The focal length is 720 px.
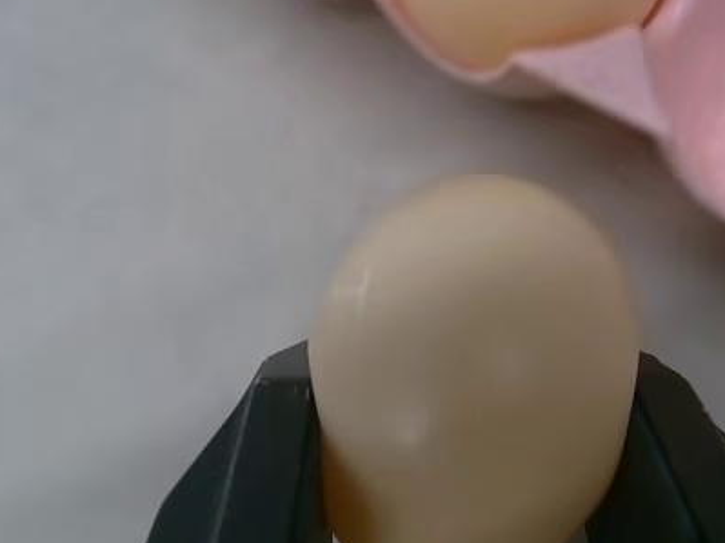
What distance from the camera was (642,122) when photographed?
84 mm

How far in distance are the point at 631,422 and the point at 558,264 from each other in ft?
0.06

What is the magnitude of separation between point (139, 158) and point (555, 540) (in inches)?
3.98

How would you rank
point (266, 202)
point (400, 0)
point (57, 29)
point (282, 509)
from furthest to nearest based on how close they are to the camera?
point (57, 29)
point (266, 202)
point (400, 0)
point (282, 509)

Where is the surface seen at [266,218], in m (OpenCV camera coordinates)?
(-0.016, -0.009, 0.124)

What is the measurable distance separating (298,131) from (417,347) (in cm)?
7.1

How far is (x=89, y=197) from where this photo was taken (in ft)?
0.44

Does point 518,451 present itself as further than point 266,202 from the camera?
No

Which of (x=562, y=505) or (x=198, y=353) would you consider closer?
(x=562, y=505)

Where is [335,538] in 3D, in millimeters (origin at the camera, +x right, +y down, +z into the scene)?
(-3, 31, 82)

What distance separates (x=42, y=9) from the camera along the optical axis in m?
0.16

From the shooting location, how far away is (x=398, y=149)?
123 mm

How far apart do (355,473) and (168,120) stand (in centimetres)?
9.0

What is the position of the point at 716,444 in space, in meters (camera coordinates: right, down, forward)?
(0.036, 0.017, 0.070)

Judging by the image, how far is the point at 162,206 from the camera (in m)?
0.13

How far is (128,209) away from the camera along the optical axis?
0.428 feet

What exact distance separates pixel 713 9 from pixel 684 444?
66 mm

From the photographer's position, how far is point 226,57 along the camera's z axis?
14.2 cm

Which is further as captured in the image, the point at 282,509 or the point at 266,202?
the point at 266,202

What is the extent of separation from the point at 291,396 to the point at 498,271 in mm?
26

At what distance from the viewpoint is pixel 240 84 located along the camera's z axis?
0.14m

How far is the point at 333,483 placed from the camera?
74 millimetres

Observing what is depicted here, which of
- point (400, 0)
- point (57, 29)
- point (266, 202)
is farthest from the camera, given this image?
point (57, 29)
